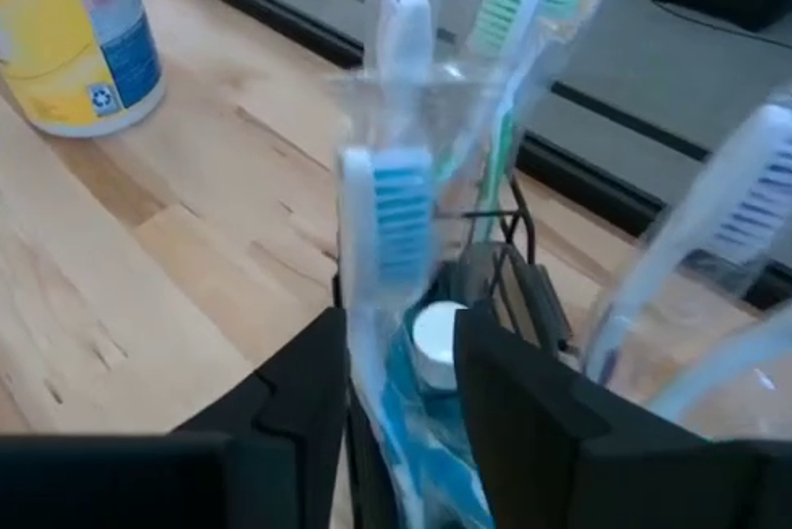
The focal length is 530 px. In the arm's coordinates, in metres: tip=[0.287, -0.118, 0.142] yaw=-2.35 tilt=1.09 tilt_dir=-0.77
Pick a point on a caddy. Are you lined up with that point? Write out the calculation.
Caddy: at (521, 277)
Going straight down, the gripper lands at: (380, 527)
Error right in the image ≈ 0.051 m
Error up in the image ≈ 0.061 m
Image right, in the arm's axes = (cos(yaw), sin(yaw)) = (cos(-2.35), sin(-2.35)) = (-0.703, -0.711)
Image up, in the arm's axes = (-sin(yaw), cos(yaw)) = (0.711, -0.703)
Move = error right × image right + error up × image up = 0.051 × (-0.703, -0.711) + 0.061 × (0.711, -0.703) = (0.008, -0.079) m
New position = tip + move = (0.287, -0.118) + (0.008, -0.079) = (0.295, -0.197) m
Distance to move = √(0.008² + (-0.079)²) = 0.079 m
Lined up (within 0.02 m)? 0.079 ≥ 0.02, so no
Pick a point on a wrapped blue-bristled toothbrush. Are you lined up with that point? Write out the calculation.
Wrapped blue-bristled toothbrush: at (375, 212)
Going straight down, the gripper lands at: (380, 527)
Error right in the image ≈ -0.006 m
Error up in the image ≈ 0.011 m
Image right, in the arm's axes = (cos(yaw), sin(yaw)) = (cos(-2.35), sin(-2.35)) = (-0.703, -0.711)
Image up, in the arm's axes = (-sin(yaw), cos(yaw)) = (0.711, -0.703)
Move = error right × image right + error up × image up = -0.006 × (-0.703, -0.711) + 0.011 × (0.711, -0.703) = (0.012, -0.003) m
New position = tip + move = (0.287, -0.118) + (0.012, -0.003) = (0.299, -0.121) m
Distance to move = √(0.012² + (-0.003)²) = 0.012 m
Lined up (within 0.02 m)? 0.012 < 0.02, so yes
